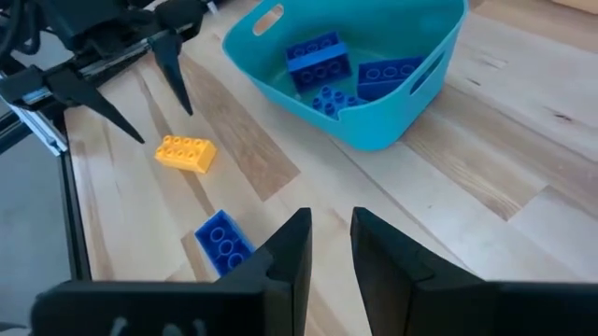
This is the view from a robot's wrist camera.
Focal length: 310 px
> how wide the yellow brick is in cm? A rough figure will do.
4 cm.
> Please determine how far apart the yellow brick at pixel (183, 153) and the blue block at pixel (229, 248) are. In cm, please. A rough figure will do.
13 cm.
